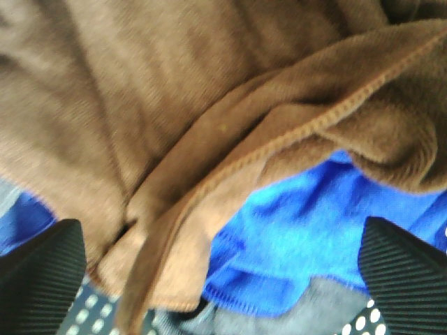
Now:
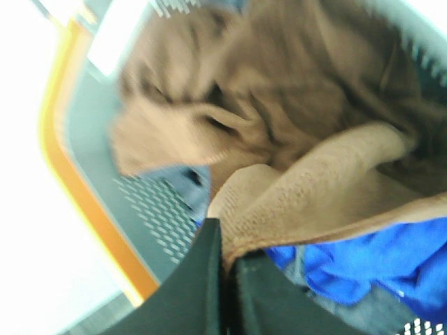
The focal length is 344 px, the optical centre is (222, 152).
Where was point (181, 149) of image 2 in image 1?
out of view
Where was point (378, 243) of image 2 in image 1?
[323, 219]
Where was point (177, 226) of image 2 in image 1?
out of view
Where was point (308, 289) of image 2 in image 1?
[210, 298]
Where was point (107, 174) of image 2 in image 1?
out of view
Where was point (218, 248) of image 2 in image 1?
on the gripper
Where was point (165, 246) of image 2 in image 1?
out of view
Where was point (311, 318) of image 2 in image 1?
on the gripper
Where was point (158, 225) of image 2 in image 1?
out of view
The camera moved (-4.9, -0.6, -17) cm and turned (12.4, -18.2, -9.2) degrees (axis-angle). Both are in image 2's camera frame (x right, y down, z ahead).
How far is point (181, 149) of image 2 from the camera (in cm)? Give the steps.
In image 1: out of view, so can't triangulate
Depth ~ 30.8 cm
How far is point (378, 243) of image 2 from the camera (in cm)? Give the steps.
In image 1: (323, 219)
Lens distortion: small
With the camera's turn undone = (323, 219) rotated by (-12.4, 18.2, 9.2) degrees = (451, 350)
Parallax in y = 350 - 243 = 107 px
Pixels from centre = 350 - 152 = 198 px
Depth = (focal length * move down - pixels from centre * move ahead) / parallax = (344 * (-0.6) - 198 * (-17)) / 107 = (-206.4 - (-3366)) / 107 = 3159.6 / 107 = 29.5 cm
